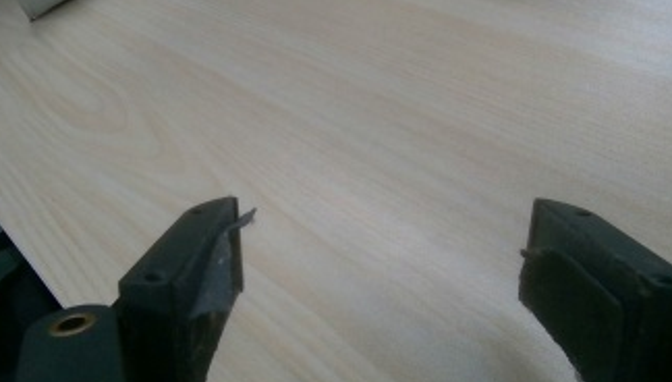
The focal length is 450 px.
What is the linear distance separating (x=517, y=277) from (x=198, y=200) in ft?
0.376

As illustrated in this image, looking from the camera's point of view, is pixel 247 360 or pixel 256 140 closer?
pixel 247 360

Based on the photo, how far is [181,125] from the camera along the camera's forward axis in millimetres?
196

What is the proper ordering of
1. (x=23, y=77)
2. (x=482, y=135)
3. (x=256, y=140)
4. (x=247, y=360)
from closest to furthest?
(x=247, y=360) < (x=482, y=135) < (x=256, y=140) < (x=23, y=77)

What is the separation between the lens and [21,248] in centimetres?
17.7

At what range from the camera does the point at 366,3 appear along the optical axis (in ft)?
0.714

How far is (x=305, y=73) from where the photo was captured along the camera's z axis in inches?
7.80

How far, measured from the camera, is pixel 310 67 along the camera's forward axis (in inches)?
7.87

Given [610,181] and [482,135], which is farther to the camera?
[482,135]

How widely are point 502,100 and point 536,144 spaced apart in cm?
2.3

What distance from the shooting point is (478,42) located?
0.186 metres

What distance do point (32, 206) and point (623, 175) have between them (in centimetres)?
22.3

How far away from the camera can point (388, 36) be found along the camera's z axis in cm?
20.0

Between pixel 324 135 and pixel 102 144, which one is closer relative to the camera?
pixel 324 135

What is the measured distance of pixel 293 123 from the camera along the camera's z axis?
0.183 meters

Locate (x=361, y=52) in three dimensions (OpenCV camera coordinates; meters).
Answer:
(0.011, -0.060, 0.198)

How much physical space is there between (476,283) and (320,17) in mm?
150

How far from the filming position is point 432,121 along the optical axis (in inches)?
6.62

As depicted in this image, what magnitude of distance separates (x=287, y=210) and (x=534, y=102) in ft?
0.319

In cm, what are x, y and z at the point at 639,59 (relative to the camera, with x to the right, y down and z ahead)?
(11.2, -4.8, 16.3)

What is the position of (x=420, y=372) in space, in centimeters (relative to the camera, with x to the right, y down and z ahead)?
(2.3, 4.9, 12.1)

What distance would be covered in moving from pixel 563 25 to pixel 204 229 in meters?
0.169

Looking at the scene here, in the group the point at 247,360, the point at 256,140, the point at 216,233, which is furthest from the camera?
the point at 256,140
